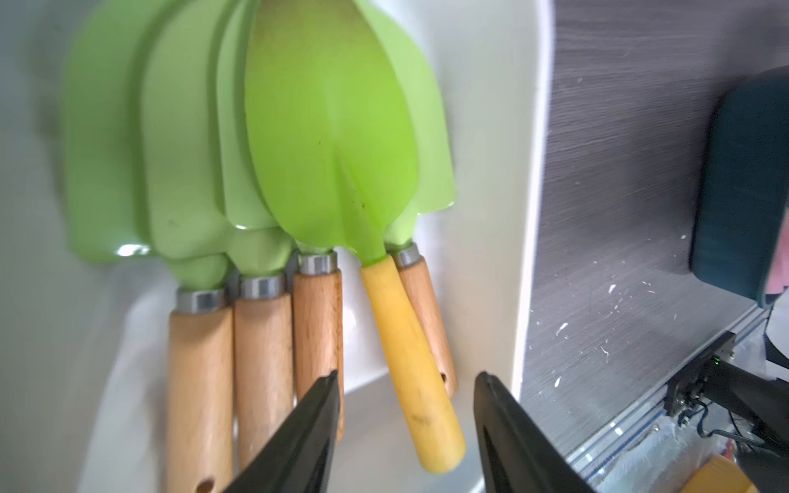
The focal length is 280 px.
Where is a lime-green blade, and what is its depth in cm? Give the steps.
Pixel: (333, 144)
Edges: (249, 139), (410, 121)
Apparent span = sqrt((410 - 249)^2 + (139 - 121)^2) = 162 px
Real span: about 6.3 cm
Depth = focal length * real span / apparent span = 280 * 6.3 / 162 = 10.9 cm
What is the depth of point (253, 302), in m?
0.110
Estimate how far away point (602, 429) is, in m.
0.343
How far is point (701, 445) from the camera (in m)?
0.567
